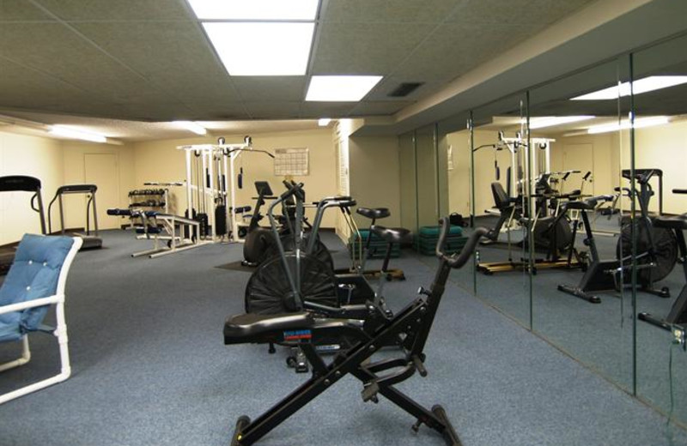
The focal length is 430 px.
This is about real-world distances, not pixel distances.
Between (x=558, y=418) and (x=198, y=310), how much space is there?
126 inches

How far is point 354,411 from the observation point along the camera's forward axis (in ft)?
7.63

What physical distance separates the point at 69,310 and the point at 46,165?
7.31 meters

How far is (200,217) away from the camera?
29.2 ft

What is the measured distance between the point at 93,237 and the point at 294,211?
5.21 meters

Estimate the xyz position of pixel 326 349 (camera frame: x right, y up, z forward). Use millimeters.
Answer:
(-109, -824, 2814)

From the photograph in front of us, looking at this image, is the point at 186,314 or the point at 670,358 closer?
the point at 670,358

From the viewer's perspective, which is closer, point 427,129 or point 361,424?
point 361,424

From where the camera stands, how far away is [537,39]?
287cm

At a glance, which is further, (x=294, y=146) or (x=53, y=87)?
(x=294, y=146)

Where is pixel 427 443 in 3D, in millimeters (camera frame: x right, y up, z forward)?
(392, -1035, 2025)

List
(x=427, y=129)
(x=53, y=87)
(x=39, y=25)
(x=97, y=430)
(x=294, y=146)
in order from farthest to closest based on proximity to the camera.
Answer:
(x=294, y=146)
(x=427, y=129)
(x=53, y=87)
(x=39, y=25)
(x=97, y=430)

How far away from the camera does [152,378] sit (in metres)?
2.76

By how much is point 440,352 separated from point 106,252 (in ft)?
23.0

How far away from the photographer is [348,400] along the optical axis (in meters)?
2.44

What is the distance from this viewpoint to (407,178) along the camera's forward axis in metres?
7.32

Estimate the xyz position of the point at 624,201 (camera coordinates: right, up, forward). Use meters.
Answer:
(1.71, 0.13, 2.63)

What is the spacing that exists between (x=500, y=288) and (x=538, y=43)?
253 cm

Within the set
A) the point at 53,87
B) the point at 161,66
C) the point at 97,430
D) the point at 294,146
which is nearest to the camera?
the point at 97,430

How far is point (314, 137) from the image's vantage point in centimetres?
1023

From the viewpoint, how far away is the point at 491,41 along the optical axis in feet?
9.98

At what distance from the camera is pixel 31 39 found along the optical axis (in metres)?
2.88

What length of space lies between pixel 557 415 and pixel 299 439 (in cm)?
133
